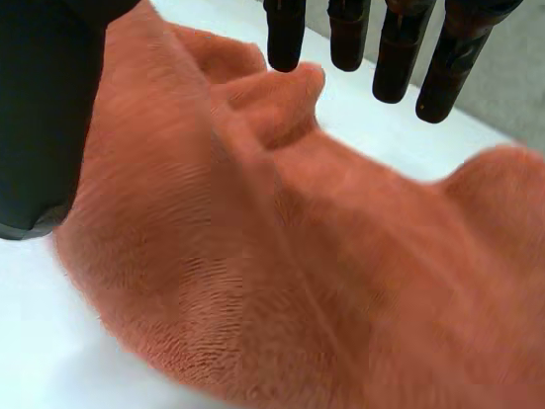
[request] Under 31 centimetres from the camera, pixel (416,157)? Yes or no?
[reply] No.
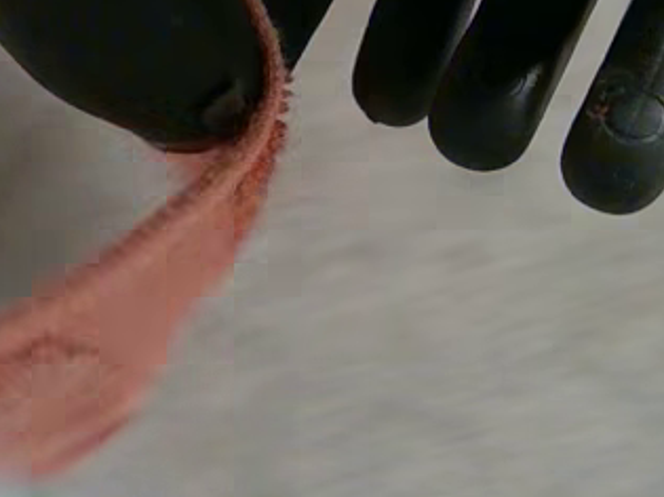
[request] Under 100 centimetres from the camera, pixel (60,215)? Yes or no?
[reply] Yes.
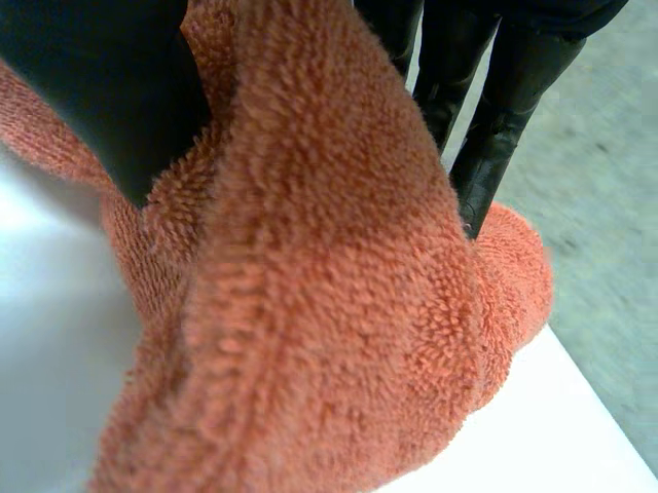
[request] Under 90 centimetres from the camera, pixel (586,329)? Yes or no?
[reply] Yes.
